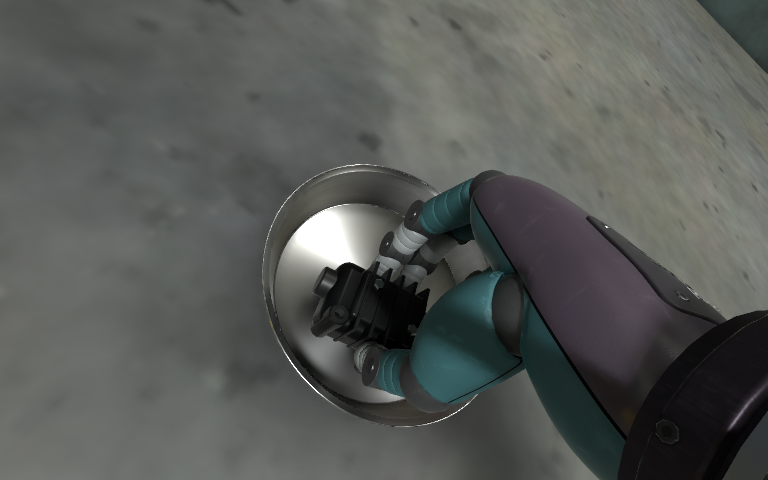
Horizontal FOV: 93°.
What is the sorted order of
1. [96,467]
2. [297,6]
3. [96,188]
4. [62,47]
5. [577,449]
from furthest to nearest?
[297,6]
[62,47]
[96,188]
[96,467]
[577,449]

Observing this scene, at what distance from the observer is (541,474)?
241 mm

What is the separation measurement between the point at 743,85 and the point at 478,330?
1623 millimetres

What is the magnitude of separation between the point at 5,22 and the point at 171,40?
0.270 feet

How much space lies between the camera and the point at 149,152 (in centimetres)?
21.1

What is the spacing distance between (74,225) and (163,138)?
0.228 feet

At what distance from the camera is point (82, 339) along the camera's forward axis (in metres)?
0.16

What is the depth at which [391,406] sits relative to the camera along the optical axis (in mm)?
196

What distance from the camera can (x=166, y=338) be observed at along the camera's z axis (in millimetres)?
177

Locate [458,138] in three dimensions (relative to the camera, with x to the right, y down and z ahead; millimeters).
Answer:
(72, -98, 353)

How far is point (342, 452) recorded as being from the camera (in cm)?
19.2

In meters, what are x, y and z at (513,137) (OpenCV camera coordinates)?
(0.142, -0.113, 0.399)

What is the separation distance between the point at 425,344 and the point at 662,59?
105.1 cm

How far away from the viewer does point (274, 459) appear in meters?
0.18

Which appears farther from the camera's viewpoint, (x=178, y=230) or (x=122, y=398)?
(x=178, y=230)

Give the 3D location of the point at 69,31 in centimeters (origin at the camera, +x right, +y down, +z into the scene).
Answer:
(-19.0, -12.6, 22.0)

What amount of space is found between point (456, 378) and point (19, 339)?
0.18 m

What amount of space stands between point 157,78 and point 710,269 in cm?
65.2

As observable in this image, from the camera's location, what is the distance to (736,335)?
0.06m

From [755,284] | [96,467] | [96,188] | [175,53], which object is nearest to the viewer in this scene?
[96,467]

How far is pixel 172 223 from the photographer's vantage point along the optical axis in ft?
0.66

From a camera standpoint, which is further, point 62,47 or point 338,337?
point 62,47

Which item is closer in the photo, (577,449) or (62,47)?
(577,449)
